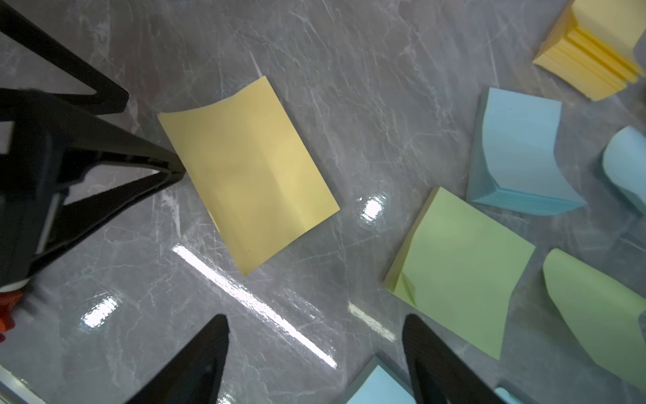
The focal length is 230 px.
Q: Where does the green page at [461, 261] sit, left or right, with respect to the gripper? Tell me briefly.
A: For alignment with the green page at [461, 261], the direction of travel is right.
Q: Find the depth of the green page at [461, 261]. Tell me briefly.
A: The green page at [461, 261] has a depth from the camera of 15.4 cm.
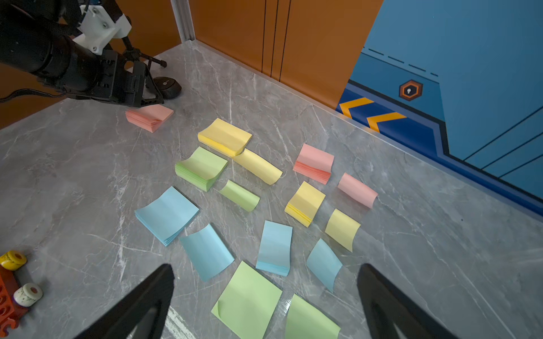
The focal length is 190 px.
Q: Where does the small blue sheet at [274, 252] sit, left or right, with respect to the gripper? Tell me briefly.
A: For alignment with the small blue sheet at [274, 252], the direction of travel is right.
Q: Find the depth of the green page at [244, 307]. Tell me briefly.
A: The green page at [244, 307] has a depth from the camera of 27.6 cm.
